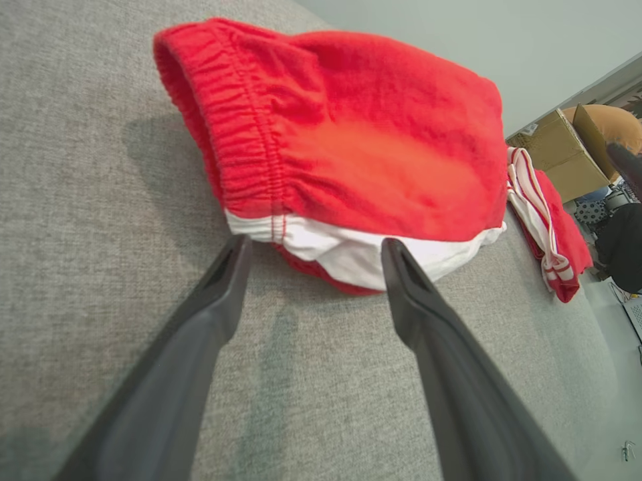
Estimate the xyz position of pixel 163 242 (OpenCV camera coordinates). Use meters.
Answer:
(-0.054, 0.001, 0.110)

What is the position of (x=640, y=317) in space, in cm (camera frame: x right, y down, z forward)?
(181.3, 44.0, 186.8)

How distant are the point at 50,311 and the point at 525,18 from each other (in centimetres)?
88.4

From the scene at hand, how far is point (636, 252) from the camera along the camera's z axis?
152.7 cm

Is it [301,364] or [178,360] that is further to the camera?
[301,364]

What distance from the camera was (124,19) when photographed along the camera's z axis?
136mm

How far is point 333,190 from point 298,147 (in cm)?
1.9

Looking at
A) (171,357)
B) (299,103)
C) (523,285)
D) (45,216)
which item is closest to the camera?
(171,357)

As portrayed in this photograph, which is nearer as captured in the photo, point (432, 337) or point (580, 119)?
point (432, 337)

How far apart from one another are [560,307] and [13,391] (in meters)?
0.41

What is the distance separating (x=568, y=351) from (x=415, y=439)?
9.73 inches

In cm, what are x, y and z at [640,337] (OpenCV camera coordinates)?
(181.0, 54.8, 185.9)

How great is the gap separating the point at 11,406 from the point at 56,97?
9.7cm

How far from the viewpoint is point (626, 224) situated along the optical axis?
1.58m

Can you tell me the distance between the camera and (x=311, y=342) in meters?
0.13

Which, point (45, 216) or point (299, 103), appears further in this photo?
point (299, 103)

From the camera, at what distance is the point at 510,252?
30.2cm

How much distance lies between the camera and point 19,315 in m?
0.08

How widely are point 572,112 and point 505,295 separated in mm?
1233

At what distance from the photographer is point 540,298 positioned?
0.31m

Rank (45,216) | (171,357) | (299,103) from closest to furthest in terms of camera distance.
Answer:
(171,357) < (45,216) < (299,103)

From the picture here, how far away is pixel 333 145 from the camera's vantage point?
0.401ft

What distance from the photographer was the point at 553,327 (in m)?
0.31
